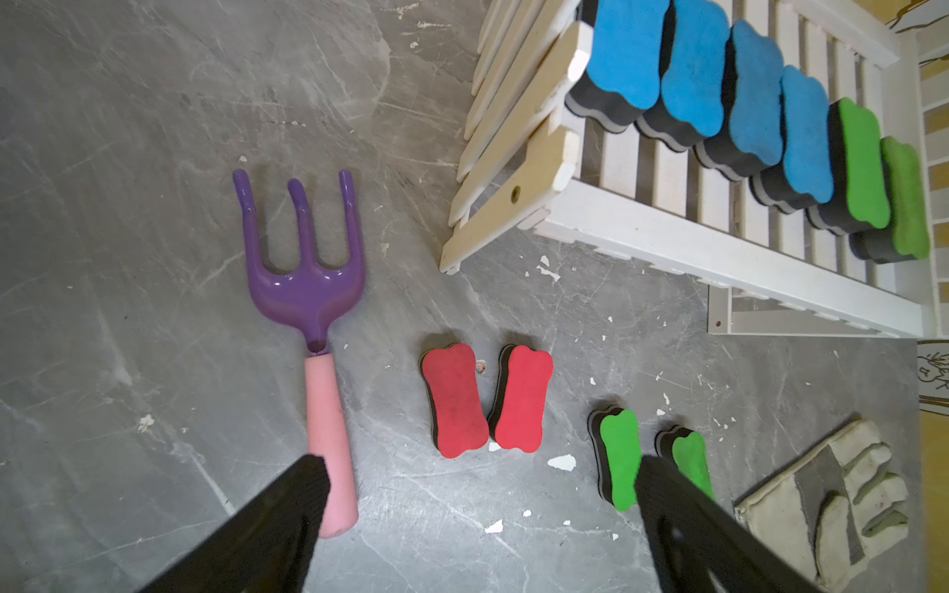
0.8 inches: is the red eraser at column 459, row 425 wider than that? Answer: yes
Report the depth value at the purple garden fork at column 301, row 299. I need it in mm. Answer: around 220 millimetres
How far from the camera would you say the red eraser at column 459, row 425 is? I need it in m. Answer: around 0.232 metres
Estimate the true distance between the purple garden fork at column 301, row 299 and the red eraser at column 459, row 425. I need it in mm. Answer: around 134 millimetres
